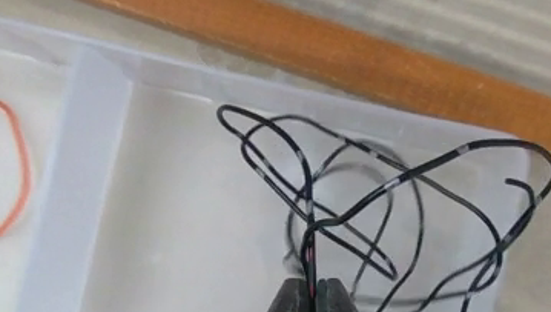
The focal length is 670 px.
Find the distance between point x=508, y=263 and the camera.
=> Approximately 9.8 in.
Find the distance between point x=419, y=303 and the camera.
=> Approximately 9.8 in.
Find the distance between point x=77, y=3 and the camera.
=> Approximately 11.1 in.
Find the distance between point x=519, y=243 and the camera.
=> Approximately 9.8 in.
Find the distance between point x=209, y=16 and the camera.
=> Approximately 9.8 in.
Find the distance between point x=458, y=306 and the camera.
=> Approximately 9.8 in.
